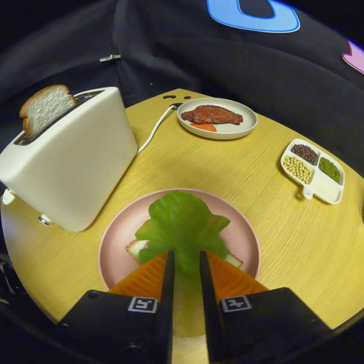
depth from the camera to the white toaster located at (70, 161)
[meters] 0.169 metres
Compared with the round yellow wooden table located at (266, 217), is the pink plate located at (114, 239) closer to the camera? yes
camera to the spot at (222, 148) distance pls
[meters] 0.337 metres
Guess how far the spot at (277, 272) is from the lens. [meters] 0.176 metres
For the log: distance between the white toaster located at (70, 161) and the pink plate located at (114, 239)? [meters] 0.124 metres
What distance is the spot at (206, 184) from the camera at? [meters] 0.282 metres
